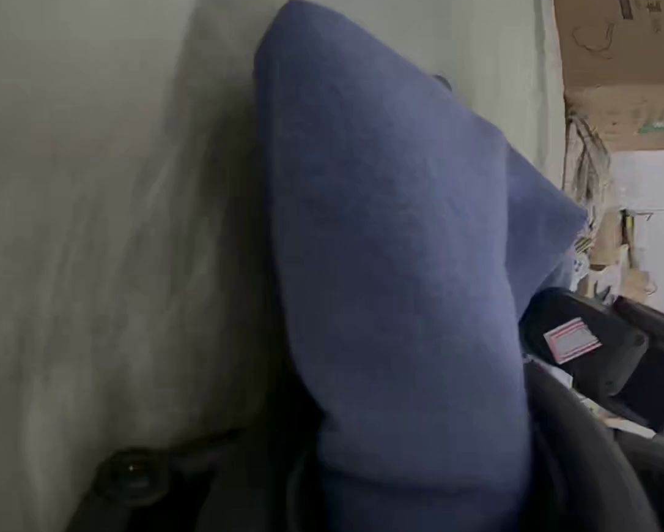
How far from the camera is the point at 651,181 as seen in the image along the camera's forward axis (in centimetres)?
198.7

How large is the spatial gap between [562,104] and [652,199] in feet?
8.754

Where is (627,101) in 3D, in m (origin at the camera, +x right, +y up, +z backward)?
(0.713, 0.387, -0.564)

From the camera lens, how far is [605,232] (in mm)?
1398

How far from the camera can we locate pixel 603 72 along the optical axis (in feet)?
1.777

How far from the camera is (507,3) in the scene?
0.211 m

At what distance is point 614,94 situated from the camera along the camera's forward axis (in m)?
0.559

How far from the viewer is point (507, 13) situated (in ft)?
0.699

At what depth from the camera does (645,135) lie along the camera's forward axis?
2.292 feet

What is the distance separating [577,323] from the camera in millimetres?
125

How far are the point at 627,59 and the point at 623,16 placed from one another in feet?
0.451

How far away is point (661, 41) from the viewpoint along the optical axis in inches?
16.68

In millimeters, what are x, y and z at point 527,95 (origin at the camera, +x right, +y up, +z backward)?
(180, 158, -261)

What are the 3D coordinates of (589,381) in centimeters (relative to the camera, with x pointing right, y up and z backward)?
(10.9, -5.8, -12.2)

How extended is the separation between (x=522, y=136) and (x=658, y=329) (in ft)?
0.649
